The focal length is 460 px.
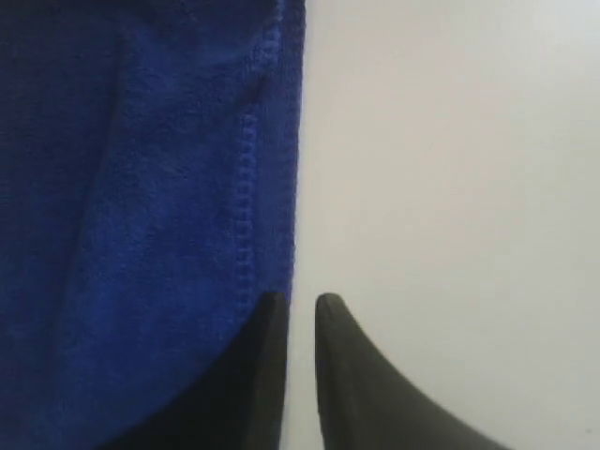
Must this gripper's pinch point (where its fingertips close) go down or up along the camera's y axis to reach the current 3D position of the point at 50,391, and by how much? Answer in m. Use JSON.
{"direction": "down", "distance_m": 0.029}

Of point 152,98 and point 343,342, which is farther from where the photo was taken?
point 152,98

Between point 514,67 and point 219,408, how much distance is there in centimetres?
14.5

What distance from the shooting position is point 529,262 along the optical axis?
0.492 feet

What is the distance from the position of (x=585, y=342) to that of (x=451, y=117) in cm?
8.3

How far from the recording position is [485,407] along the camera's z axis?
147mm

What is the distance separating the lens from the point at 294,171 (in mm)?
160

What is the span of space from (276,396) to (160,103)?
4.12 inches

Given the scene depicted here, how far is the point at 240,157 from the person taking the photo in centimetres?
16.1

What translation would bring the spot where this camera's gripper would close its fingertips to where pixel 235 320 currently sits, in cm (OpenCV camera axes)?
(-2.0, 0.6, 3.2)

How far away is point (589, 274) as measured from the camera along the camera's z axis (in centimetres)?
14.7

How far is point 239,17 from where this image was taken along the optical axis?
16.1 cm

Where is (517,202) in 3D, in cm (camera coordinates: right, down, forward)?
(7.2, -0.1, 15.3)

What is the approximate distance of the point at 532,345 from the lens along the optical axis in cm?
14.7

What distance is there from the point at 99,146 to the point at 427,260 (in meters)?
0.119

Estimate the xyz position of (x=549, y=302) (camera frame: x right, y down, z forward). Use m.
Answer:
(0.079, 0.031, 0.148)

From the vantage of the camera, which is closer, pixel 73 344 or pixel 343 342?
pixel 343 342

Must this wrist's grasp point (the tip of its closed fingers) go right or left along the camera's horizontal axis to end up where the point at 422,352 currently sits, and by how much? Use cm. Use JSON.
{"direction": "right", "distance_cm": 4.1}

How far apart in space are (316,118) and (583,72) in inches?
3.53

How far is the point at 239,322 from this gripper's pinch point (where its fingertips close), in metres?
0.038

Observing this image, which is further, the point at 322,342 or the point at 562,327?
the point at 562,327

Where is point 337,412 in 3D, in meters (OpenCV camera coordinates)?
(0.006, 0.035, 0.078)

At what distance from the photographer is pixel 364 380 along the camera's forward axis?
0.077 meters

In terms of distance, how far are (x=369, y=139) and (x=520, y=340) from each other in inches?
3.21

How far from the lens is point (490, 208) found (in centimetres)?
15.4
